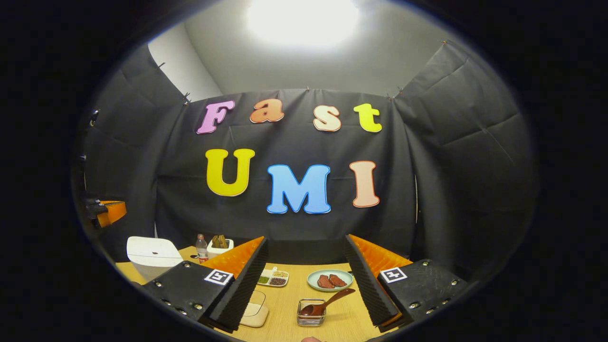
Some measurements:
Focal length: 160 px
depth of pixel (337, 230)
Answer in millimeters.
~767 mm

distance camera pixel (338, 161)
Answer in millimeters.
~890 mm

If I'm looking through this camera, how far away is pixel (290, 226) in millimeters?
~772 mm

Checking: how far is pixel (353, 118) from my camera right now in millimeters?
~1006 mm

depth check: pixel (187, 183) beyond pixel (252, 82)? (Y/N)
N

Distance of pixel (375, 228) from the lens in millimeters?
~763 mm

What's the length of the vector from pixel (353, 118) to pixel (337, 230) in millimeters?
~862 mm

